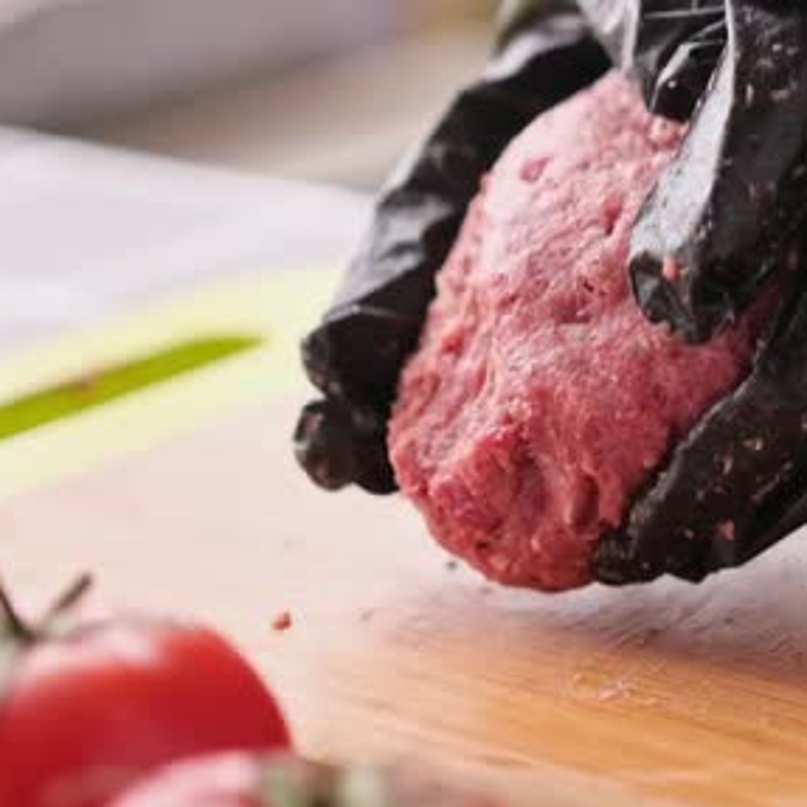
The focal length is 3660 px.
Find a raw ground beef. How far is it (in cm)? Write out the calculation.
Location: (549, 352)
Edges: (504, 583), (611, 77)
Size in pixels = sqrt((611 - 504)**2 + (583 - 77)**2) = 517 px
Actual size ~ 10.5 cm
Distance = focal length * actual size / size in pixels = 3660 * 10.5 / 517 = 74.3 cm
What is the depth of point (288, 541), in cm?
81.2
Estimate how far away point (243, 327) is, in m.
0.973
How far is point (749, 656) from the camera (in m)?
0.742
